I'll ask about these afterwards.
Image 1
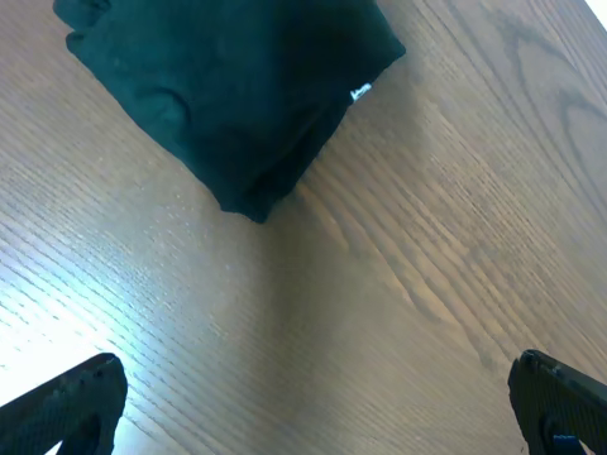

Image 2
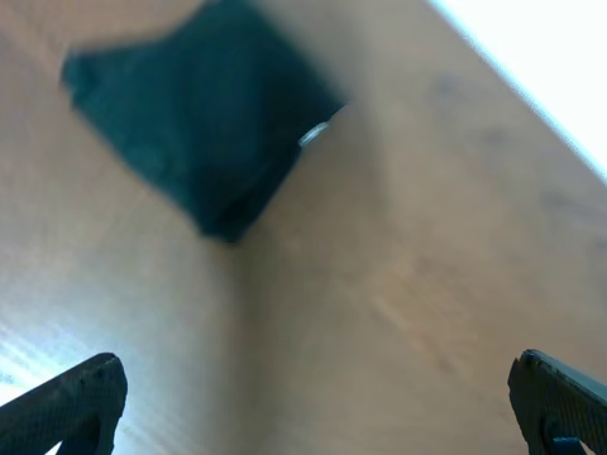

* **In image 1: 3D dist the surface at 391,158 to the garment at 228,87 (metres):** 0.140
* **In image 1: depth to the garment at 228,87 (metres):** 0.255
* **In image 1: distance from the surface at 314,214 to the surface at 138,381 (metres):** 0.163
